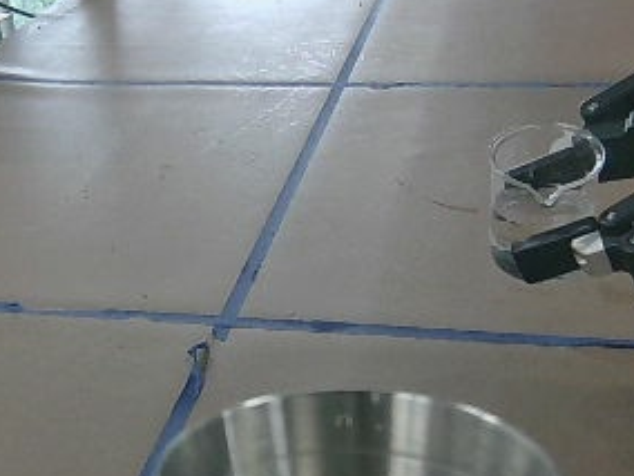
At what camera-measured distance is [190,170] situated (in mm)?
794

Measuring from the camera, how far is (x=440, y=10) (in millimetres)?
1135

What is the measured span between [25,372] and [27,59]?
1.926 ft

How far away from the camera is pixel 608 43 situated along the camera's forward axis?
39.39 inches

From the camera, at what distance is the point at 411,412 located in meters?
0.232

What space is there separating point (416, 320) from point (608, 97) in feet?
0.579

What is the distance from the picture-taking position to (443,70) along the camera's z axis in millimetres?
966

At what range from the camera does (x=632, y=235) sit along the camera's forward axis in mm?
427

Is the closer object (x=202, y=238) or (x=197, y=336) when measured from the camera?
(x=197, y=336)

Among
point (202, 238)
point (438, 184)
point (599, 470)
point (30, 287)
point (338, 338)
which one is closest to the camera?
point (599, 470)

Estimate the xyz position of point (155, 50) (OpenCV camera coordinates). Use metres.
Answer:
(-0.167, -0.193, 1.070)

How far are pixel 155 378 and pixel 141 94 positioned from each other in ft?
1.503

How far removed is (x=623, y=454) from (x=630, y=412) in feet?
0.106

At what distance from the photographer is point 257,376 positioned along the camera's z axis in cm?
55.0

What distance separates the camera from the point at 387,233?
0.687 meters

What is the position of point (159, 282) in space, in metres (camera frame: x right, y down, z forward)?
(-0.099, 0.028, 0.646)

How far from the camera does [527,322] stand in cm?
58.2

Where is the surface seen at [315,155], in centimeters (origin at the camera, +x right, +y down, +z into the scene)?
(-0.1, -6.4, 80.6)

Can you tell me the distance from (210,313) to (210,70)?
452 millimetres

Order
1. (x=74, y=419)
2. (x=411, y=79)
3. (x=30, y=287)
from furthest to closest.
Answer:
(x=411, y=79)
(x=30, y=287)
(x=74, y=419)

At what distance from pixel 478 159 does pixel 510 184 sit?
0.299 metres

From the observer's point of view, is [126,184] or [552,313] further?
[126,184]

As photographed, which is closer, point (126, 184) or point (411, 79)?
point (126, 184)
